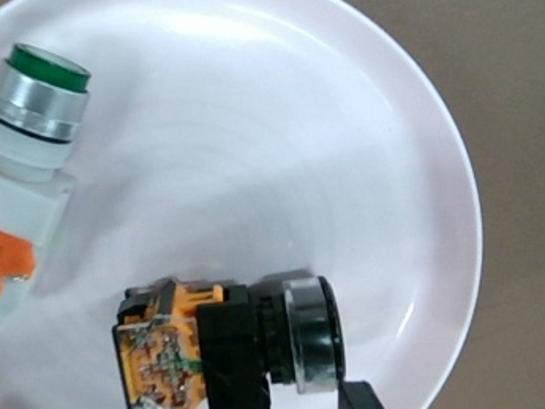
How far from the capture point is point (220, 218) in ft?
0.657

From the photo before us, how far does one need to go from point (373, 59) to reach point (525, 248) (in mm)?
87

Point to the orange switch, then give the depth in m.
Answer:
(218, 349), 0.182 m

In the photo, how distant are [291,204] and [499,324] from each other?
0.086m

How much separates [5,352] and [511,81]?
188mm

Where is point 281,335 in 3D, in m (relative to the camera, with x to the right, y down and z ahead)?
(0.002, 0.039, 0.186)

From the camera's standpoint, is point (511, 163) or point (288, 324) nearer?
point (288, 324)

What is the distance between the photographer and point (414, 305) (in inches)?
8.30

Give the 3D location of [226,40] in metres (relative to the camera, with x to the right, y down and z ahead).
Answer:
(-0.014, -0.050, 0.182)

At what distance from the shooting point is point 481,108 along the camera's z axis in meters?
0.203

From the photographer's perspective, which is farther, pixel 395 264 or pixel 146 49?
pixel 395 264

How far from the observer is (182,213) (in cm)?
19.8

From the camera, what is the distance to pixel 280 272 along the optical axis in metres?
0.208

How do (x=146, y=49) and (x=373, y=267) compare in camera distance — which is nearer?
(x=146, y=49)

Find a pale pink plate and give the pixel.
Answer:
[210, 122]

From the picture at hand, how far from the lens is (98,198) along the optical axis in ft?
0.633

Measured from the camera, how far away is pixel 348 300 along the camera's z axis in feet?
0.698

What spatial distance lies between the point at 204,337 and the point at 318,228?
0.172 ft

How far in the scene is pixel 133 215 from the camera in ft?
0.643

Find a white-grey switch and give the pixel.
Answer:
(7, 187)
